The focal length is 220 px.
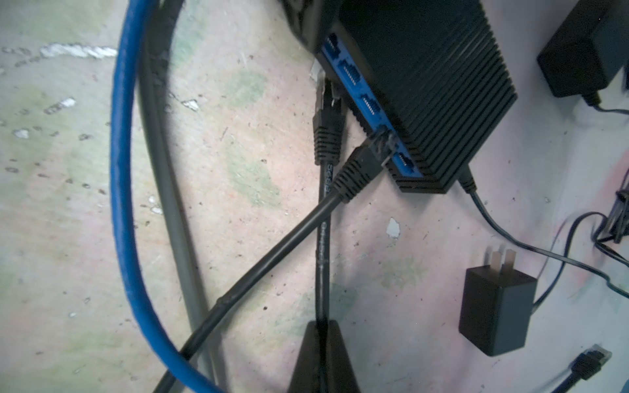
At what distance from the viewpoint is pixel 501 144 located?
150mm

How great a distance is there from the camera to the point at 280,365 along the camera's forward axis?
13.5cm

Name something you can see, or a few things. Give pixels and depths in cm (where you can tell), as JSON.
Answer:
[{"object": "thin black cable", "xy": [319, 259]}, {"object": "loose plug", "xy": [589, 364]}, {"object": "blue cable", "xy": [122, 170]}, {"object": "pronged black adapter", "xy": [495, 306], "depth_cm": 14.2}, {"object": "grey cable", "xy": [163, 170]}]

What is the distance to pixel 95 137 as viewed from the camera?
0.091m

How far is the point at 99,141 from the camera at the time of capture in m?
0.092

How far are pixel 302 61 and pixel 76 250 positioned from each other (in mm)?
130

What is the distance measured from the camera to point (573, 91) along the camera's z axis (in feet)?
0.471

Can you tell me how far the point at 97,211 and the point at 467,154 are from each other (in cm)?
16.8

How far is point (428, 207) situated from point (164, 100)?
15.2 centimetres

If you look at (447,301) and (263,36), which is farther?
(447,301)

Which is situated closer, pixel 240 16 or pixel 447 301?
pixel 240 16

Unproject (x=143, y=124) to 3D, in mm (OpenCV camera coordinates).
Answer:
(-74, -32, 93)

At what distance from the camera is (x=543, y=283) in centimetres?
19.2

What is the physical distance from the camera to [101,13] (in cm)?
8.5

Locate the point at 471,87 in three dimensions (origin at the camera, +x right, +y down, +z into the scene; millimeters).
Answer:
(68, -50, 99)

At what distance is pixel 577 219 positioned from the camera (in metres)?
0.182

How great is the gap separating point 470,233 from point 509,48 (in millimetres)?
112
